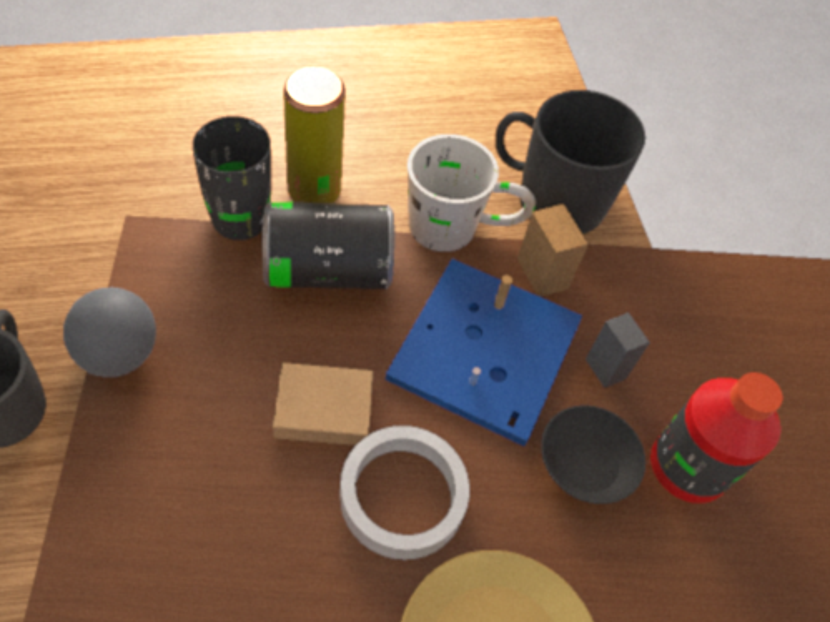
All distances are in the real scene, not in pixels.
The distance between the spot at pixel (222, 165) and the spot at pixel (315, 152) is 95 mm.
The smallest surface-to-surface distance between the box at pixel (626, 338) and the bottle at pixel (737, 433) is 54 mm.
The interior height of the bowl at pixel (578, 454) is 18 mm.
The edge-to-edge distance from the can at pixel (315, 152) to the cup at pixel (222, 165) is 18 mm.
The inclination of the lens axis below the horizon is 57°.
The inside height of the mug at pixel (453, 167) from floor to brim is 72 mm.
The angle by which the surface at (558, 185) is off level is 88°.
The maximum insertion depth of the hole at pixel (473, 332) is 6 mm.
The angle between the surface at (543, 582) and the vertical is 66°.
